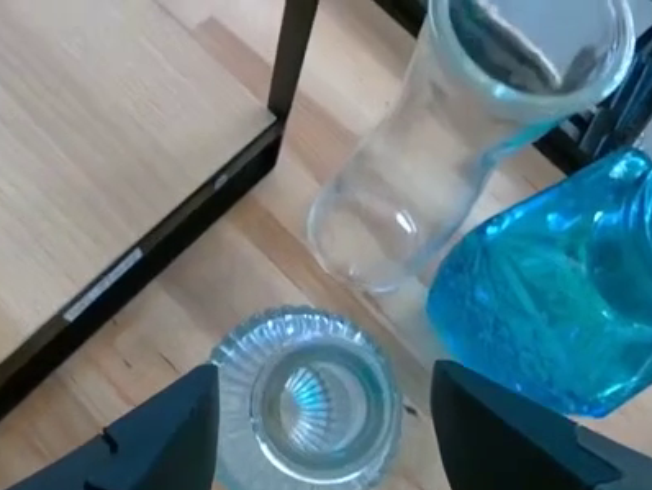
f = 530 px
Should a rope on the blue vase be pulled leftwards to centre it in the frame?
yes
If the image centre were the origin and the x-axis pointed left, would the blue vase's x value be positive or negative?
negative
